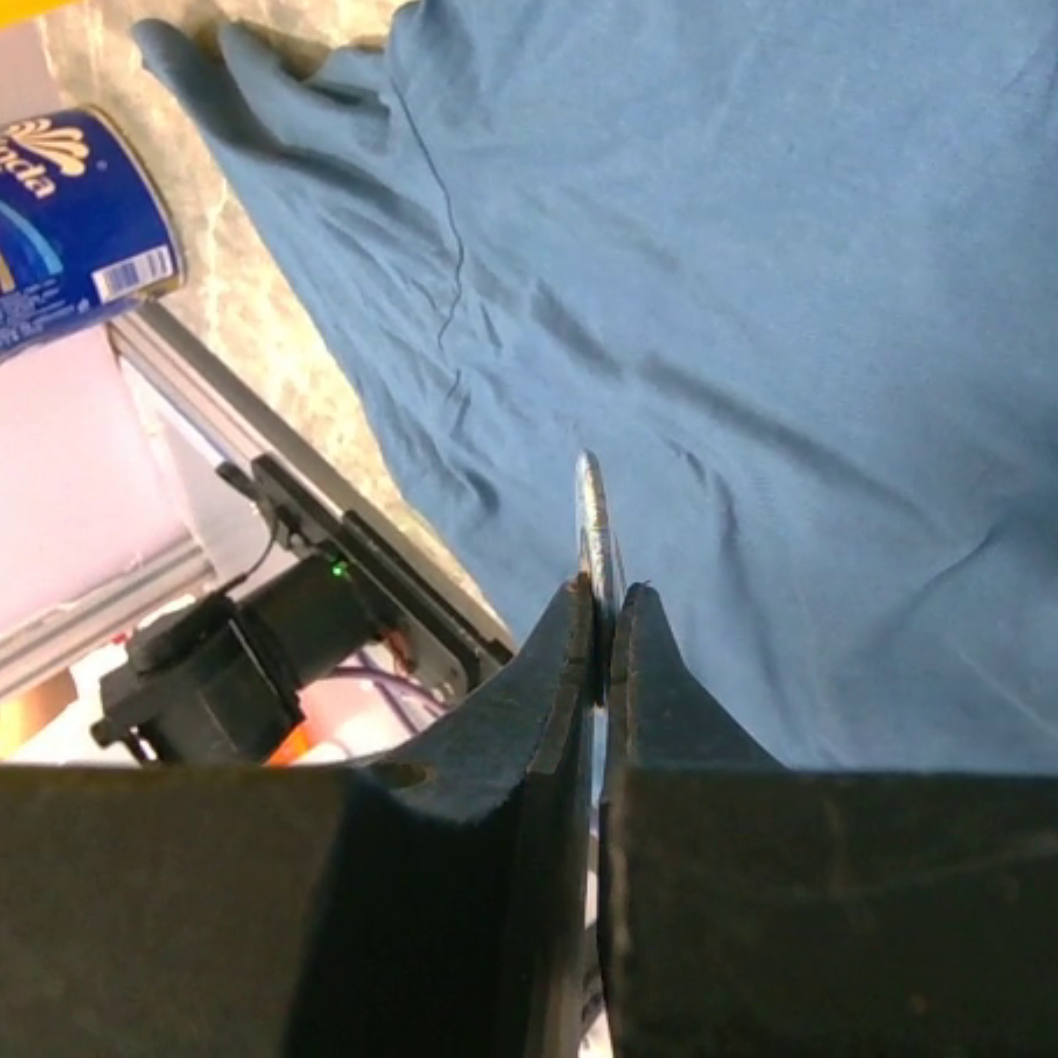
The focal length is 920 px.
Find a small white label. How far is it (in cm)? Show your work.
Pixel: (140, 271)
Endpoints: (96, 290), (171, 258)
Size in pixels = √((171 − 96)² + (290 − 258)²) = 82 px
Actual size ≈ 4.0 cm
Distance from the camera = focal length × actual size ÷ size in pixels = 920 × 4.0 ÷ 82 = 44.9 cm
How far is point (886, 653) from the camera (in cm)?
25.6
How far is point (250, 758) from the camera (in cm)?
46.6
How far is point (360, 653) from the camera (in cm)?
58.2
